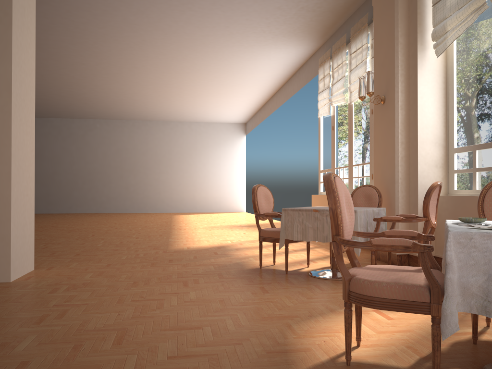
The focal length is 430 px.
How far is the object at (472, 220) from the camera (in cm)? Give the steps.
Endpoints: (458, 219), (486, 219)
Actual size: about 12.8 cm
Size in pixels = 486 - 458 = 28 px
Distance from the camera = focal length * actual size / size in pixels = 430 * 12.8 / 28 = 196.6 cm
